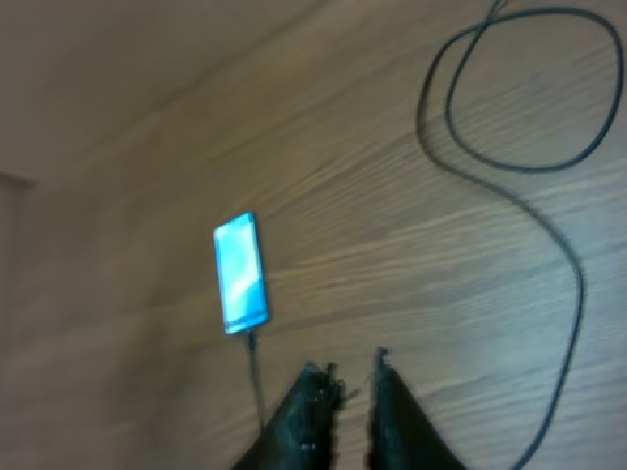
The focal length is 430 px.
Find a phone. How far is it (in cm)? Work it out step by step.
Location: (244, 299)
Edge pixels: (231, 220), (248, 329)
Size in the image = √((248 − 231)² + (329 − 220)²) = 110 px
Physical size ≈ 15.7 cm
Depth = focal length × physical size ÷ size in the image = 430 × 15.7 ÷ 110 = 61.4 cm
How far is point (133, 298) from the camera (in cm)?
69.7
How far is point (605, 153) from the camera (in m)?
0.386
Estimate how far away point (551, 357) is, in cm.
37.4
